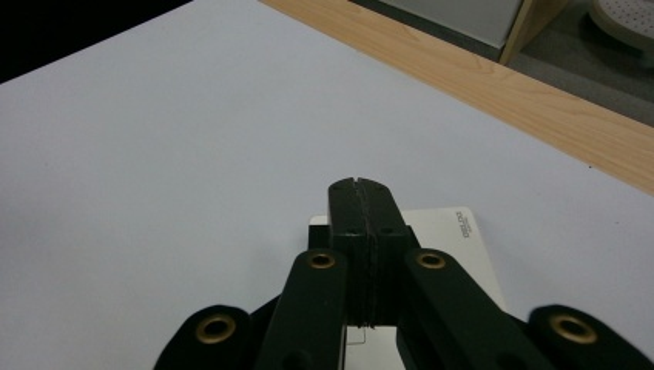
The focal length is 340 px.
Prompt: Point (19, 100) to point (636, 62), how far, in meters?
Response: 1.824 m

Prompt: Which is the more distant of point (438, 347) and point (19, 100)?
Response: point (19, 100)

Prompt: Of point (614, 22) and point (341, 30), is the latter farther from the camera?
Response: no

Prompt: Seen from the camera, which is farther off, point (586, 324) or point (304, 39)?
Response: point (304, 39)

Prompt: What's the depth to point (636, 62), in meters?
Response: 1.295 m

